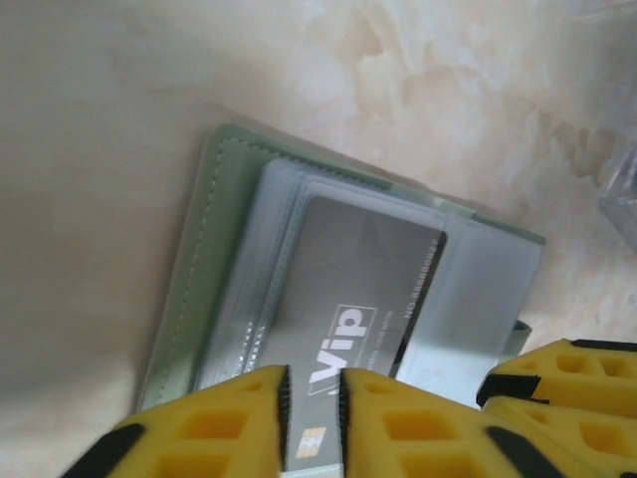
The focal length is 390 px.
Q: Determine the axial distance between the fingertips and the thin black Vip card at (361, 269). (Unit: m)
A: Approx. 0.028 meters.
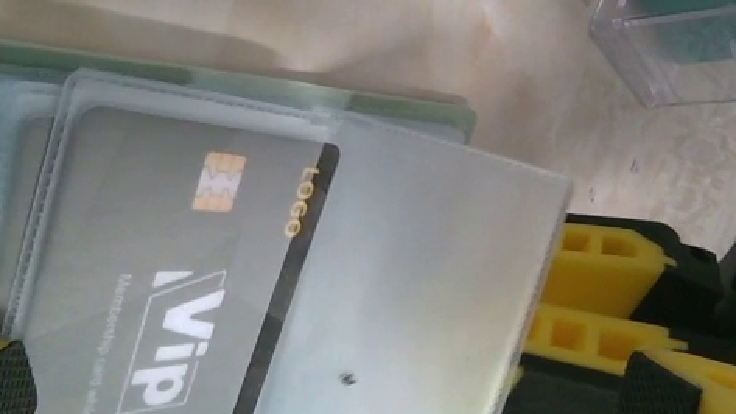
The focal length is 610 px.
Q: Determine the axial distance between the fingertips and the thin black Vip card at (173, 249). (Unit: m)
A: Approx. 0.019 meters.
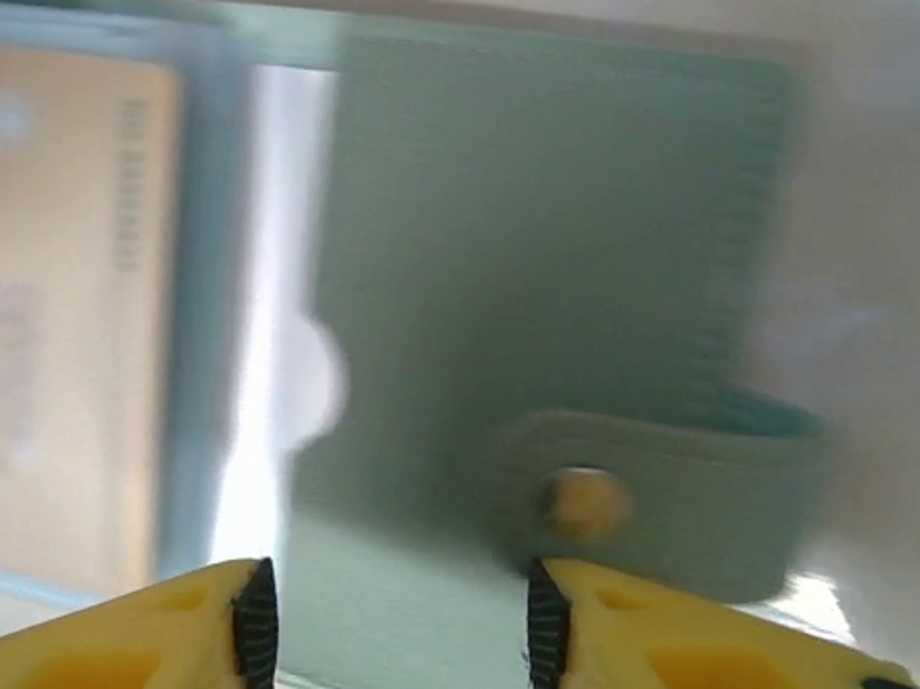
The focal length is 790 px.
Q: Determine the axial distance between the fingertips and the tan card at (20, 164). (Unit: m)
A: Approx. 0.048 meters.
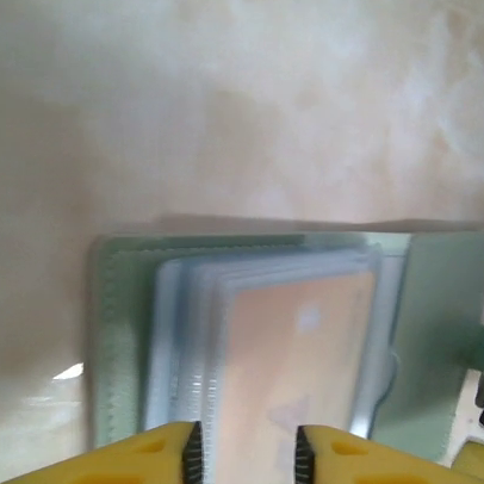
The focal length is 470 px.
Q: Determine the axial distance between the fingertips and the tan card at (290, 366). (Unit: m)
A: Approx. 0.037 meters.
